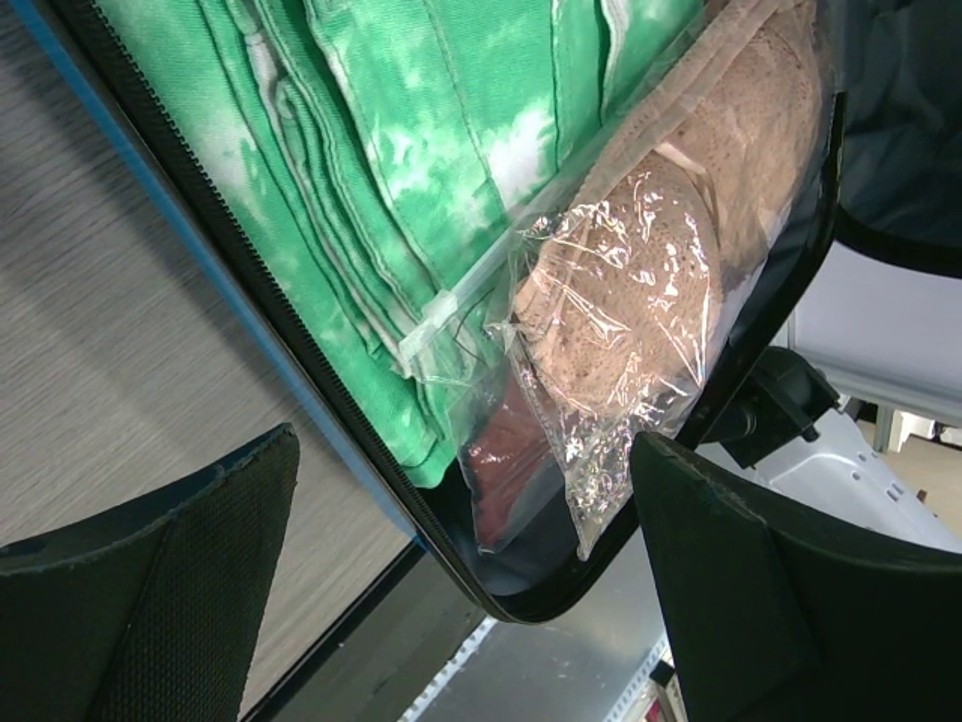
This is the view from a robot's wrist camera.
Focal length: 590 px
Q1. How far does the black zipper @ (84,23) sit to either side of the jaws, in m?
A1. left: 0.076 meters

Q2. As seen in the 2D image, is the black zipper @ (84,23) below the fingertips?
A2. no

